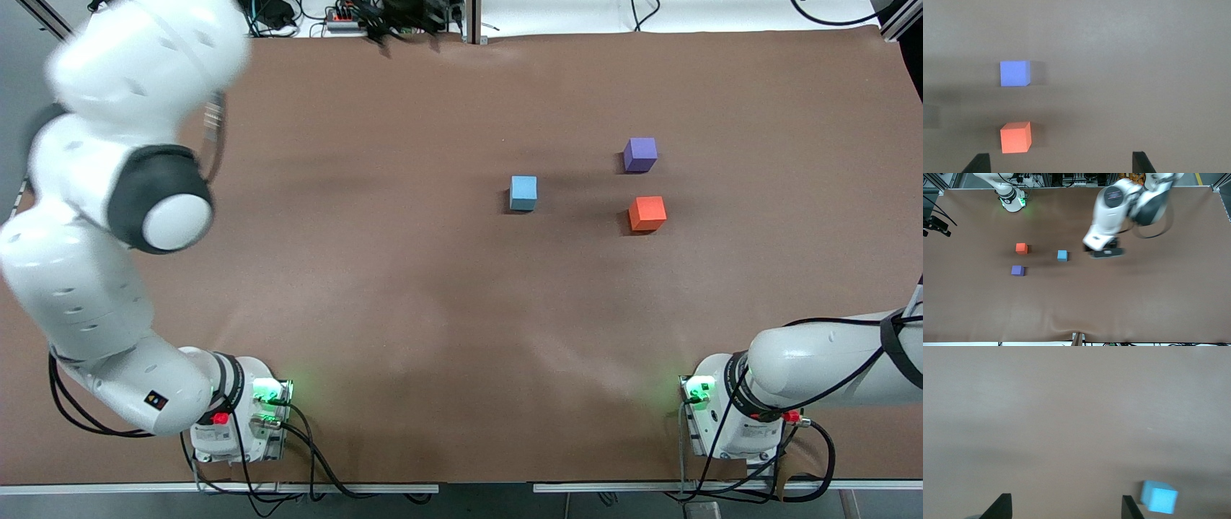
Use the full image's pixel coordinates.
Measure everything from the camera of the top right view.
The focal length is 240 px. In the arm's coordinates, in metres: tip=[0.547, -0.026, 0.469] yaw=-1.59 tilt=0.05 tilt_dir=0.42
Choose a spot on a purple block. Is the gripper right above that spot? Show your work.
Purple block: pixel (1015, 73)
Going straight down, the gripper lands at: (1075, 79)
Offset right in the image ~ -0.143 m
Offset up in the image ~ 0.021 m
Image right, in the arm's axes = (cos(yaw), sin(yaw)) = (cos(-1.59), sin(-1.59)) = (-0.019, -1.000)
Image up, in the arm's axes = (-sin(yaw), cos(yaw)) = (1.000, -0.019)
Move = offset right * image right + offset up * image up = -0.143 * (-0.019, -1.000) + 0.021 * (1.000, -0.019) = (0.024, 0.143) m
Target = tip + move = (0.547, -0.026) + (0.024, 0.143) = (0.571, 0.117) m
Length of the move = sqrt(0.024**2 + 0.143**2) = 0.145 m
Lined up (within 0.02 m)? 0.145 >= 0.02, so no
